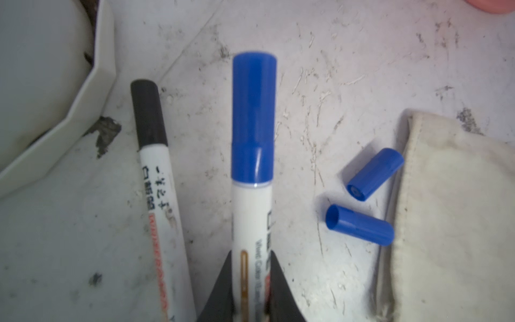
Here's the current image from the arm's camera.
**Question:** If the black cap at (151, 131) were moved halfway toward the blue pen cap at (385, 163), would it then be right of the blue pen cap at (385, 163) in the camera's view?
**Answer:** No

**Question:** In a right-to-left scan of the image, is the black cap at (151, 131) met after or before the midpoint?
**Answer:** After

